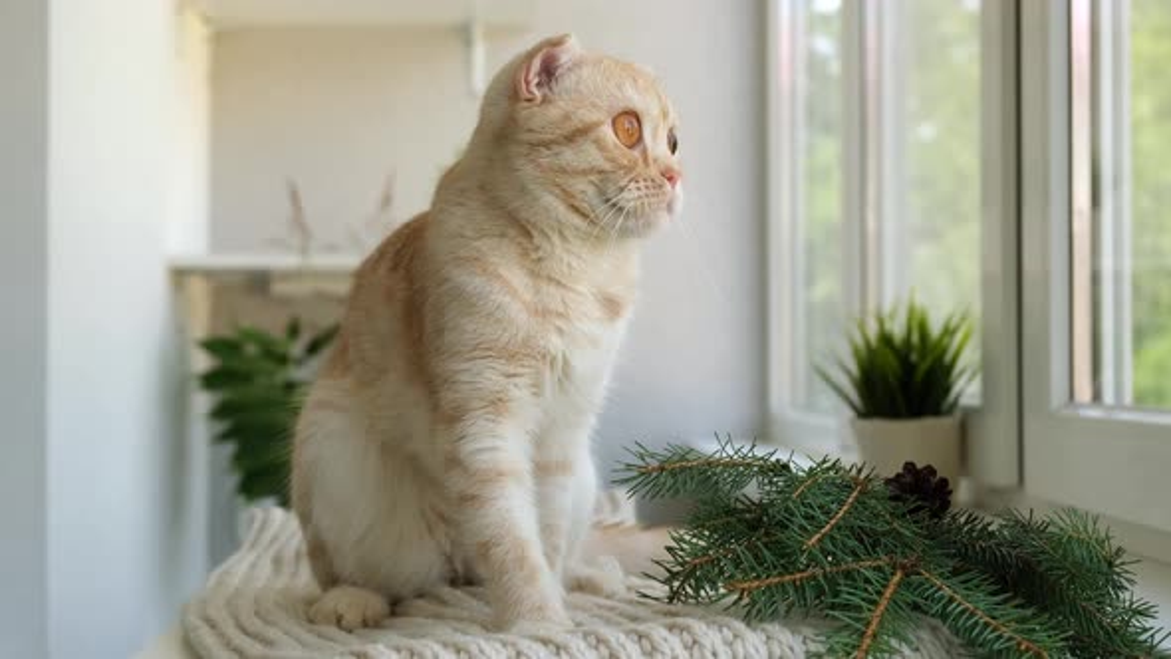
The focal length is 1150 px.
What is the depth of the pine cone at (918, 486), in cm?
72.3
